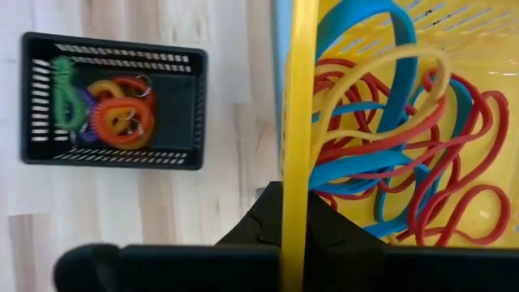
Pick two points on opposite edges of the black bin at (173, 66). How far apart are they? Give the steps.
True size ≈ 11.1 cm
Edge pixels: (110, 166), (115, 42)
Size in the image = √((115 − 110)² + (166 − 42)²) = 124 px
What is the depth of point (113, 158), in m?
0.250
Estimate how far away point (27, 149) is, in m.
0.226
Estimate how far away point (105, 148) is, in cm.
27.4
